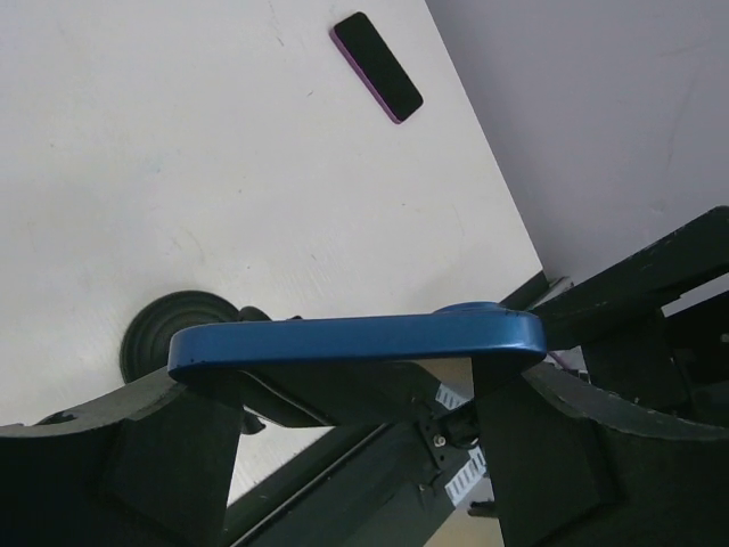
Give me the range from the camera to the phone @ column 354, row 340. [mm] Return JSON.
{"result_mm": 83}
How far is the phone @ column 354, row 340 located from the surface at column 327, row 307? [mm] Return JSON.
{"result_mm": 401}
Range to the surface at column 550, row 325? [mm] Return JSON.
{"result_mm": 199}
Compute the depth of the surface at column 478, row 328 in camera coordinates. [mm] Return JSON.
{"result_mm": 83}
Could you work out the distance between the surface at column 478, row 328 and the surface at column 703, row 280? [mm] Return JSON.
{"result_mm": 145}
